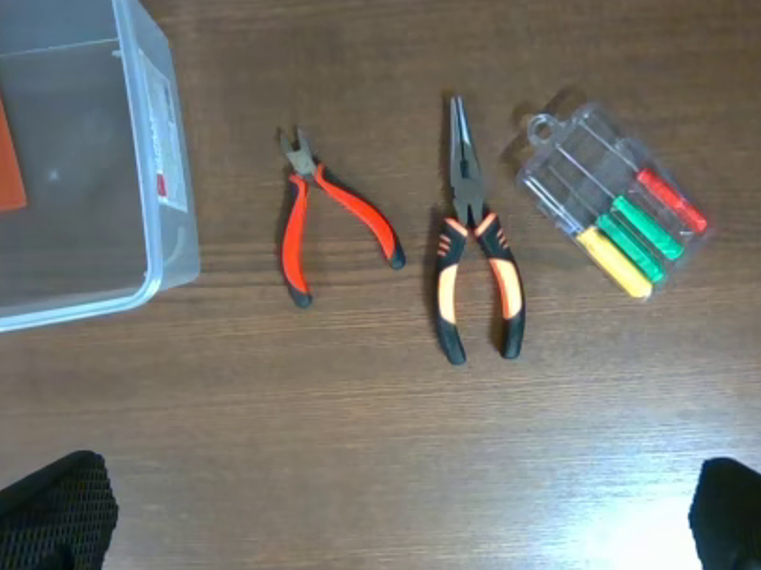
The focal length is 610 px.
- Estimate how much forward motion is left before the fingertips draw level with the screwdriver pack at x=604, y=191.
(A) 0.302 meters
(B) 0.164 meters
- A
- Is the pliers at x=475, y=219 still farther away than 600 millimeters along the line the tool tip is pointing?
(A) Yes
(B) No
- B
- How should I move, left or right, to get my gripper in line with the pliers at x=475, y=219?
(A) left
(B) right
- B
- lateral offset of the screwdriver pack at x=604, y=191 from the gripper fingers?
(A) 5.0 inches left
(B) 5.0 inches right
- B
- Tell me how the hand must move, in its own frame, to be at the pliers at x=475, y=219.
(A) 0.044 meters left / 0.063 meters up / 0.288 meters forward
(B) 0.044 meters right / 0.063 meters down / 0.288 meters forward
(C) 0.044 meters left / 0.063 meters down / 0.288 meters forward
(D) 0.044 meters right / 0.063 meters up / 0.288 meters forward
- B
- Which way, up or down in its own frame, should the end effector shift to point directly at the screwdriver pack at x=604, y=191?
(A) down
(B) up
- A
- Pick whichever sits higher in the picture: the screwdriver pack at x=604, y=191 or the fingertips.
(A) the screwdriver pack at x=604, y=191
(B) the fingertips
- A
